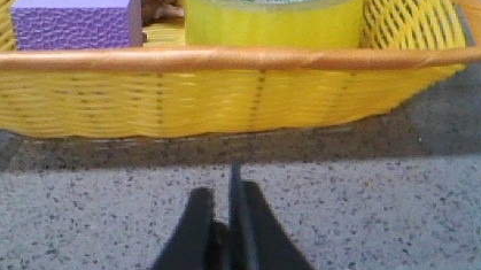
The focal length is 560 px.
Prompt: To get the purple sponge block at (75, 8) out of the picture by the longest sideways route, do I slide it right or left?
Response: Right.

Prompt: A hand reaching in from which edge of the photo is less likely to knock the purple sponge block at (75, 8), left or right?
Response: Right.

